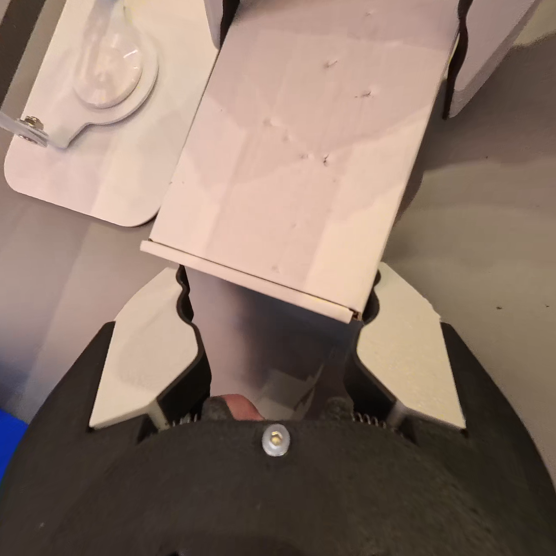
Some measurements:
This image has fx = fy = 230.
Depth to the grey tabletop @ 481,240, please.
=> 135 mm
Which one's nearer, the surface at 128,401 or the surface at 55,222?
=> The surface at 128,401
From where this photo was taken, how far away is the shut white mailer box @ 294,156?
=> 104 mm
Is the surface at 273,456 nearer the camera than the surface at 54,358 is?
=> Yes
Quick one: how much further out is the surface at 321,298 than the surface at 65,424?
=> 40 mm
depth of the surface at 307,378
=> 145 mm
What is the Euclidean distance between the shut white mailer box @ 294,156 and the grey tabletop @ 481,240?
=> 119 mm
